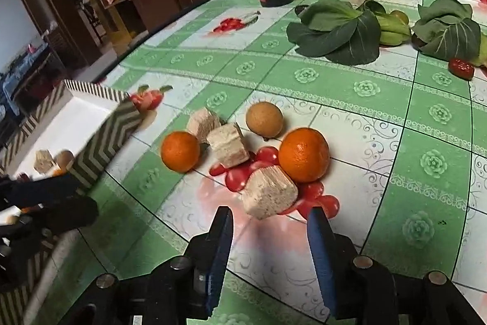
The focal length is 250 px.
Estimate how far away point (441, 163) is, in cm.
14.2
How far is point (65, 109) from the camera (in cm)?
31.3
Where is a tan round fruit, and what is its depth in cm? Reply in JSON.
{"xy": [264, 119], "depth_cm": 17.3}
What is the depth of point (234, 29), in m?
0.338
